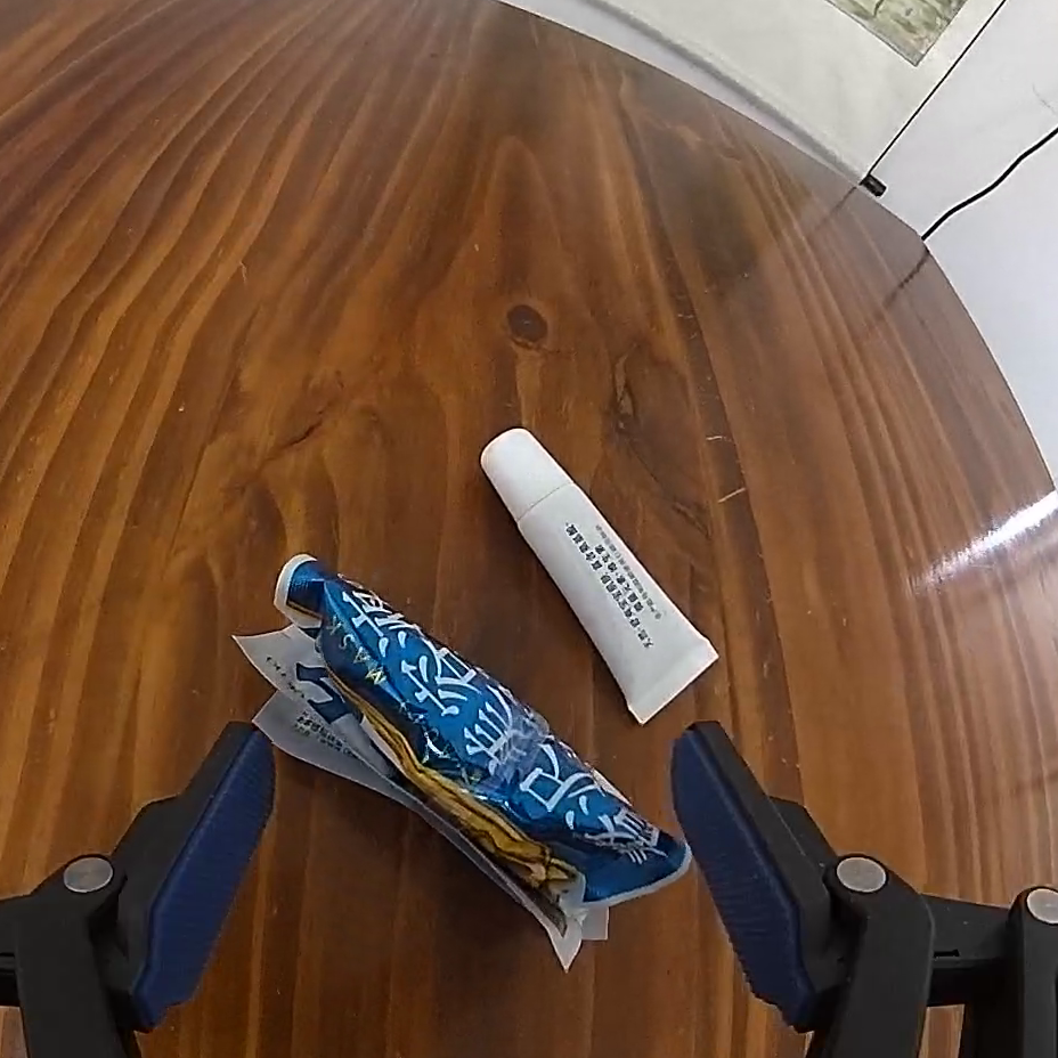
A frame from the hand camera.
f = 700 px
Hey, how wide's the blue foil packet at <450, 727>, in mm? 23
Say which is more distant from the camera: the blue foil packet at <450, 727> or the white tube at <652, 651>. white tube
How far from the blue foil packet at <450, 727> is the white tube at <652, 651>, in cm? 7.3
